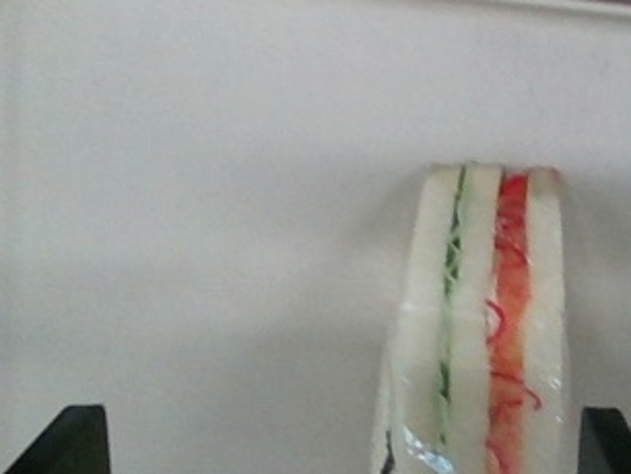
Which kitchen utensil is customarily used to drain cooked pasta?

A colander.

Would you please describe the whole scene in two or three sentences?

A layered sandwich in clear wrapping rests on a plain, pale surface, towards the right side of the view. Its white bread encloses one layer of green filling and another of red and orange filling. Two dark gripper tips are visible at the lower left and lower right edges of the photo.

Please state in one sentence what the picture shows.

The picture shows a sandwich in clear wrapping on a pale surface, with dark gripper tips visible near the lower corners.

Give me the depth of the point near x=157, y=192. Use centimetres.

30.8

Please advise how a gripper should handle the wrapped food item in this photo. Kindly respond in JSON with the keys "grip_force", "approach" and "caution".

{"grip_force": "gentle", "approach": "close the jaws slowly on opposite sides of the item", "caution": "avoid crushing the soft contents or tearing the clear wrapping"}

